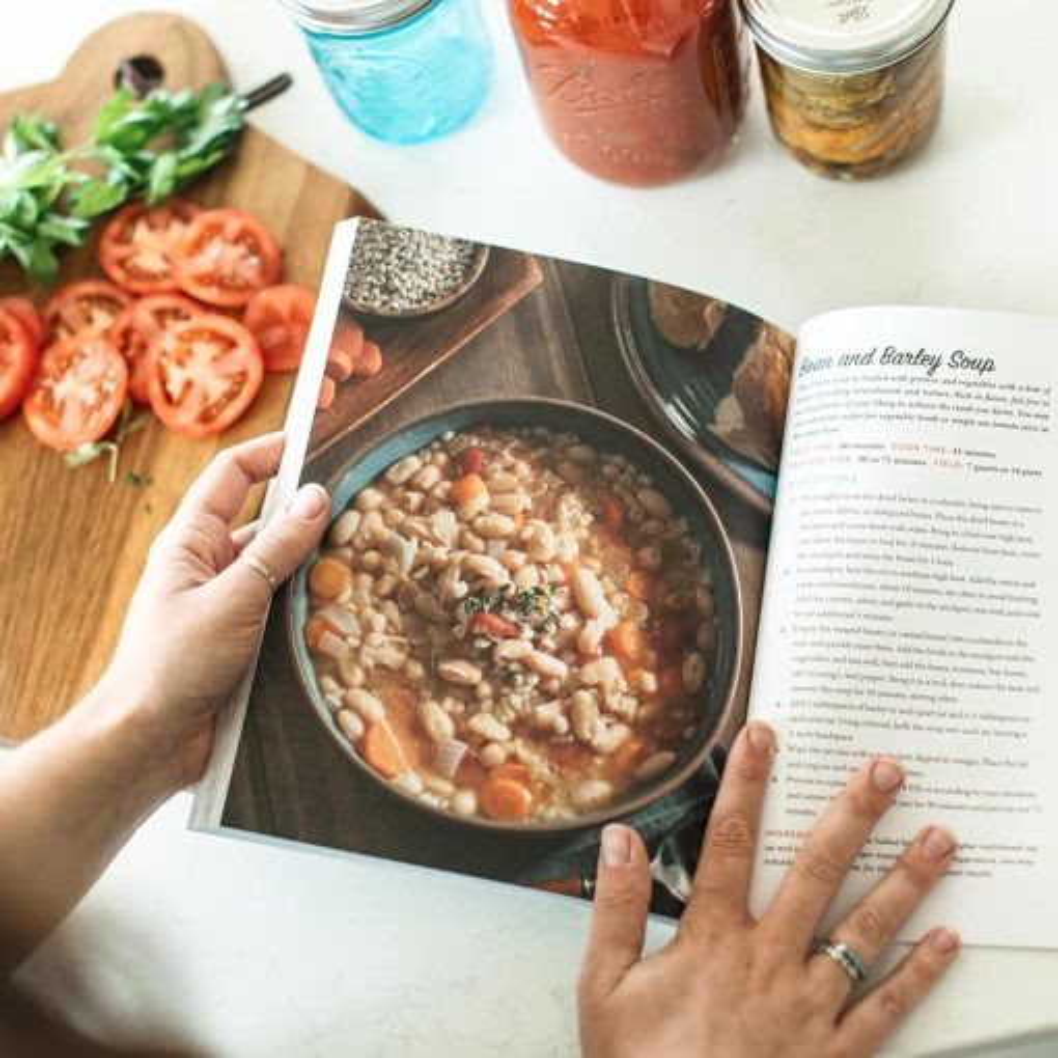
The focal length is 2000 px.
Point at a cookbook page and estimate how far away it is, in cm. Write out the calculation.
Location: (511, 569)
Endpoints: (430, 861), (586, 270)
Size in the image = √((586 - 430)² + (861 - 270)²) = 611 px
Physical size ≈ 25.3 cm
Distance from the camera = focal length · physical size / size in the image = 2000 · 25.3 / 611 = 82.8 cm
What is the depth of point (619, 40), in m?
0.84
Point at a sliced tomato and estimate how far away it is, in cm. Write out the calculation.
Location: (204, 374)
Endpoints: (171, 428), (235, 322)
Size in the image = √((235 - 171)² + (428 - 322)²) = 124 px
Physical size ≈ 5.8 cm
Distance from the camera = focal length · physical size / size in the image = 2000 · 5.8 / 124 = 93.5 cm
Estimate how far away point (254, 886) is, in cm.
88.2
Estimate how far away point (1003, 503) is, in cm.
82.7
